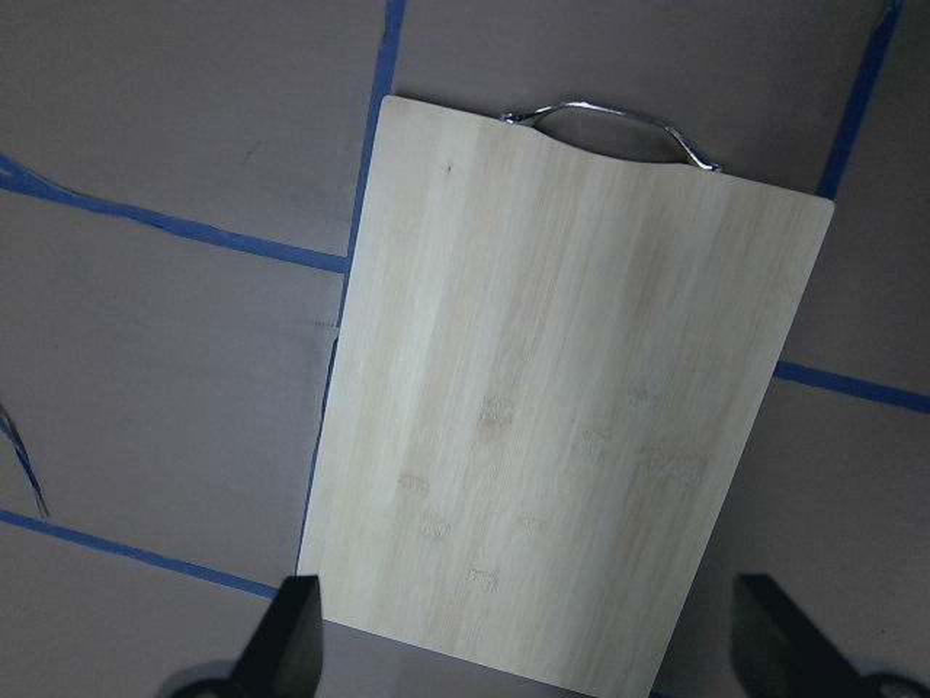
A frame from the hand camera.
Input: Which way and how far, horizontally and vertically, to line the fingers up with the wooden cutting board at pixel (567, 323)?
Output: You'd go 4.1 centimetres right and 4.8 centimetres up.
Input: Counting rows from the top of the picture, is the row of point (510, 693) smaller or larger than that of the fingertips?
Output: The row number is larger for point (510, 693).
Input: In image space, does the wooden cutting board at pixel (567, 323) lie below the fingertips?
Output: No.
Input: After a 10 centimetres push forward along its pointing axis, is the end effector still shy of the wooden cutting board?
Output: yes
